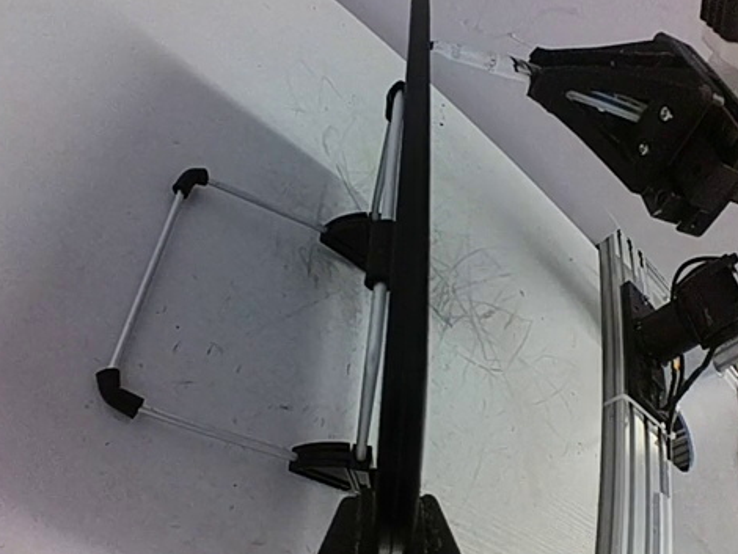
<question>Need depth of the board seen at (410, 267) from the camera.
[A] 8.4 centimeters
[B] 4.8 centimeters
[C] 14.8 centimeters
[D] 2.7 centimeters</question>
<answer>A</answer>
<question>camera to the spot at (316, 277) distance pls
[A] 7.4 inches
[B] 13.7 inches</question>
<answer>B</answer>
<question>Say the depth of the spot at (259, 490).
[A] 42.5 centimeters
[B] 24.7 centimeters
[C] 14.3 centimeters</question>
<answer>B</answer>
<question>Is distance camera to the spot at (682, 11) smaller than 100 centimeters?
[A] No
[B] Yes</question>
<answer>B</answer>
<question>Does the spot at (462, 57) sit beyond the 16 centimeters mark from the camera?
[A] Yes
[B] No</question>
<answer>A</answer>
